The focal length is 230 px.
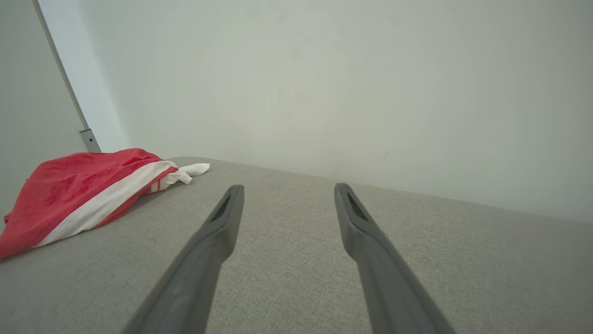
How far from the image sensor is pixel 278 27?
0.521 m

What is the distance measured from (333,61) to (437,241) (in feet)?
1.389

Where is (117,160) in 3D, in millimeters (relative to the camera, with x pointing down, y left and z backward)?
(-44, 329, -409)

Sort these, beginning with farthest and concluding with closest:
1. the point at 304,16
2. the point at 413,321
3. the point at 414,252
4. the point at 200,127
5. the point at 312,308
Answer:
the point at 200,127 > the point at 304,16 > the point at 414,252 > the point at 312,308 > the point at 413,321

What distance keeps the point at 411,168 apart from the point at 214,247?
527mm

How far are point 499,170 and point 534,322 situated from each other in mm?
374

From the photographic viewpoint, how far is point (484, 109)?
1.347 ft

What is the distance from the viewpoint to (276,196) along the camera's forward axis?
14.21 inches

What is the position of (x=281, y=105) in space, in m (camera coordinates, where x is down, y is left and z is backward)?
(-0.210, 0.040, -0.600)

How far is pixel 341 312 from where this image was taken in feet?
0.619

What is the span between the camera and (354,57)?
47.6cm

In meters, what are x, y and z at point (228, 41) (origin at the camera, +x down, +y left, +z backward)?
(-0.378, 0.181, -0.597)

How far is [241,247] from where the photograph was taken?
0.262m

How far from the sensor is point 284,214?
31.5 cm

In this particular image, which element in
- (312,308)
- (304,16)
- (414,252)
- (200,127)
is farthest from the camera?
(200,127)

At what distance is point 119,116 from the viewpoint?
98.5cm

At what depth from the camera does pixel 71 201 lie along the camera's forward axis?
0.329 meters

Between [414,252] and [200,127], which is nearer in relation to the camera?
[414,252]

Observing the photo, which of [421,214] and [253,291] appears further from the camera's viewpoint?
[421,214]

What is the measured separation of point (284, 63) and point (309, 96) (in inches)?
3.92

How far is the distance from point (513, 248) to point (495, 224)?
0.045 m

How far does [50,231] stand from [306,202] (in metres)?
0.359

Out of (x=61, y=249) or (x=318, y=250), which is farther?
(x=61, y=249)
